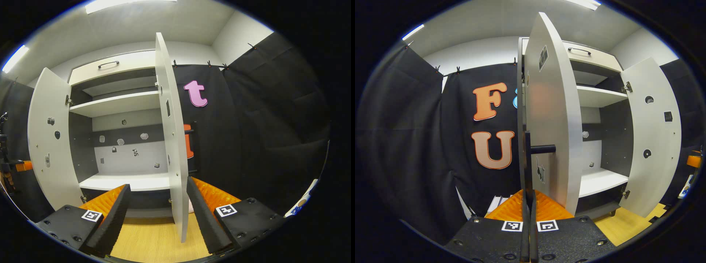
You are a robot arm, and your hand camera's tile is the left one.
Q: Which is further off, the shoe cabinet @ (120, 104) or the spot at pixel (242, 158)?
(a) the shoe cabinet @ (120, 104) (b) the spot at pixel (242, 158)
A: (b)
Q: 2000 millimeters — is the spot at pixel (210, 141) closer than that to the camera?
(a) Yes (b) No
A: (a)
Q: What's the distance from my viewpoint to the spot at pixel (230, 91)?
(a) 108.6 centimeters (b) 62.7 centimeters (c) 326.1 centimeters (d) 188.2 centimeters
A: (a)
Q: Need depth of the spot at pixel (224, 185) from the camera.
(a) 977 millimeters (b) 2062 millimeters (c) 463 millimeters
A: (a)
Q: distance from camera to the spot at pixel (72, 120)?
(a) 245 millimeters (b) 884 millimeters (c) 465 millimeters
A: (c)
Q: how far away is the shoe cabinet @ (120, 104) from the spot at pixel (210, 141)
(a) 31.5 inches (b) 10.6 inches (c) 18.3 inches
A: (a)
